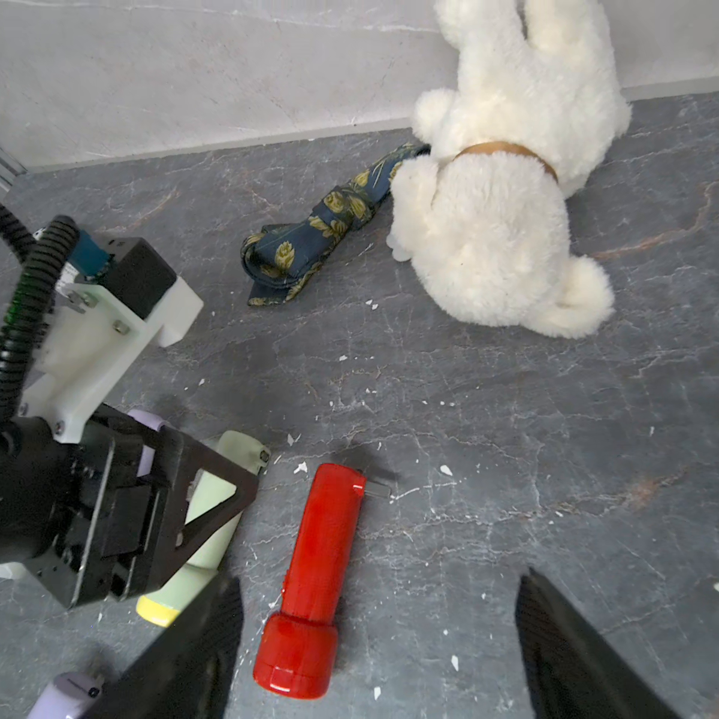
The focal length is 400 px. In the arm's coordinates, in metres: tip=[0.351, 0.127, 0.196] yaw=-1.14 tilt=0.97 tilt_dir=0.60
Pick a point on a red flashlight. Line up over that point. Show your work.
Red flashlight: pixel (299, 635)
Where the gripper would land: (456, 590)
Gap right in the image ≈ -0.087 m
Gap up in the image ≈ -0.021 m
Image right, in the arm's axes = (cos(yaw), sin(yaw)) = (cos(-1.14), sin(-1.14)) = (0.418, -0.909)
Image up, in the arm's axes = (-sin(yaw), cos(yaw)) = (0.909, 0.418)
Move = gap right · image right + gap up · image up = -0.087 · (0.418, -0.909) + (-0.021) · (0.909, 0.418) = (-0.055, 0.070) m
Goal = tip + move = (0.351, 0.127) + (-0.055, 0.070) = (0.296, 0.197) m
Distance to move = √((-0.055)² + 0.070²) = 0.089 m
Already lined up (within 0.02 m)? 0.089 ≥ 0.02, so no
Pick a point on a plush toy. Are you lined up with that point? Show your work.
Plush toy: pixel (531, 118)
Where the gripper would land: (456, 590)
Gap right in the image ≈ 0.078 m
Gap up in the image ≈ 0.256 m
Image right, in the arm's axes = (cos(yaw), sin(yaw)) = (cos(-1.14), sin(-1.14)) = (0.418, -0.909)
Image up, in the arm's axes = (-sin(yaw), cos(yaw)) = (0.909, 0.418)
Move = gap right · image right + gap up · image up = 0.078 · (0.418, -0.909) + 0.256 · (0.909, 0.418) = (0.265, 0.036) m
Goal = tip + move = (0.351, 0.127) + (0.265, 0.036) = (0.616, 0.163) m
Distance to move = √(0.265² + 0.036²) = 0.267 m
Lined up (within 0.02 m)? 0.267 ≥ 0.02, so no
